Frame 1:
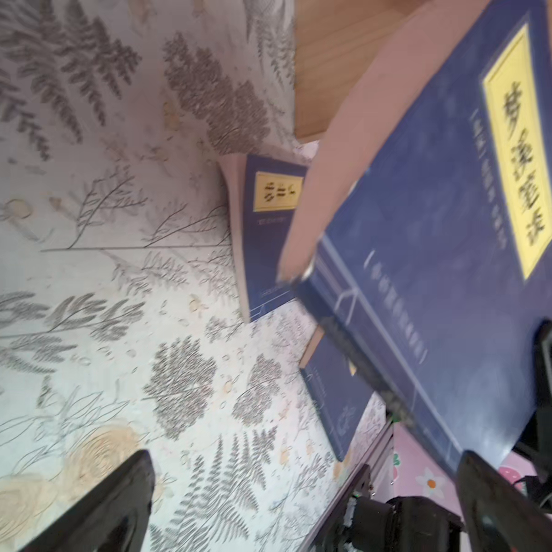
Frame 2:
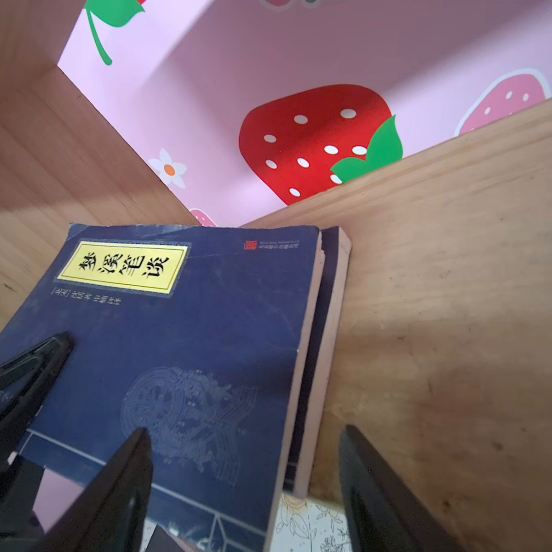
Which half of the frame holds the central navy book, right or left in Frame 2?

left

